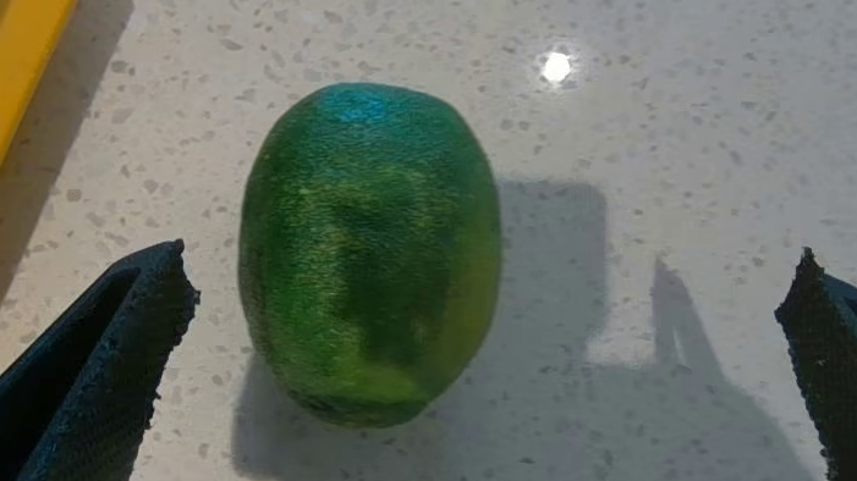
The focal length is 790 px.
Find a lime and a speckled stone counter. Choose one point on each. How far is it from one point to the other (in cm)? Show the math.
Lime: at (368, 254), depth ≈ 16.9 cm
Speckled stone counter: at (726, 61), depth ≈ 26.3 cm
Difference across the image ≈ 13.5 cm
Depth difference = 26.3 − 16.9 = 9.4 cm
Distance = √(difference across the image² + depth difference²) = √(13.5² + 9.4²) = 16.5 cm
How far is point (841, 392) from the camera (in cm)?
10.5
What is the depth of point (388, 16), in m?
0.24
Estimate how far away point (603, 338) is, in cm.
24.1
